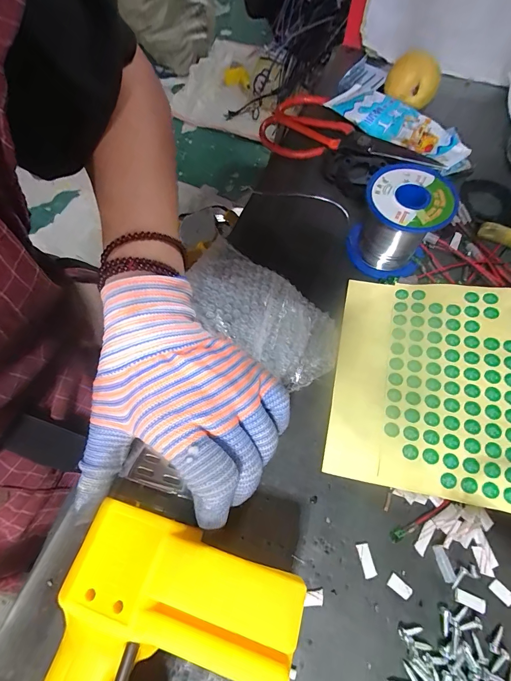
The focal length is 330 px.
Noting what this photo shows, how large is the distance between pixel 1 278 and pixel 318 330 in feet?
0.652

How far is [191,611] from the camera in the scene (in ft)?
0.496

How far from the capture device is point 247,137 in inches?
61.87

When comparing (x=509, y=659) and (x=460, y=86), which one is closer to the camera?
(x=509, y=659)

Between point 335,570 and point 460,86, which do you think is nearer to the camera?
point 335,570

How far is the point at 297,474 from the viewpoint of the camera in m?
0.223

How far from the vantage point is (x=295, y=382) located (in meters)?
0.232

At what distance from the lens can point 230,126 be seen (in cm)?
164.1

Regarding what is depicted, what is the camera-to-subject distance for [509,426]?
0.212m

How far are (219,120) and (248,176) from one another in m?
0.491

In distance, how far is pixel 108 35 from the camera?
8.10 inches

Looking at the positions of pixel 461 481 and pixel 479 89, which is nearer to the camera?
pixel 461 481

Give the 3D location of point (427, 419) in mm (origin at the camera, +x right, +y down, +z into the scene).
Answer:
(116, 53, 223)

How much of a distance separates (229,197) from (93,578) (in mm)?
1446

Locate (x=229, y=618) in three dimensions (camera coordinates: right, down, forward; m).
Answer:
(-0.012, 0.126, 0.150)

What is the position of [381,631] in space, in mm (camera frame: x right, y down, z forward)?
(72, 167, 190)

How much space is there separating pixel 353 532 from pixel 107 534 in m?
0.145

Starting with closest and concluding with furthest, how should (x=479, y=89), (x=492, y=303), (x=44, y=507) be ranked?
1. (x=492, y=303)
2. (x=44, y=507)
3. (x=479, y=89)

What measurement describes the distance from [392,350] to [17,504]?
0.326 meters

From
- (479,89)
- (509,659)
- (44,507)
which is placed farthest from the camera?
(479,89)

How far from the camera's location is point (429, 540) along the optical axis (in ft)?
0.678

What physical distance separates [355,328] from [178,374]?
5.92 inches

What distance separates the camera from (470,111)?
1.338ft
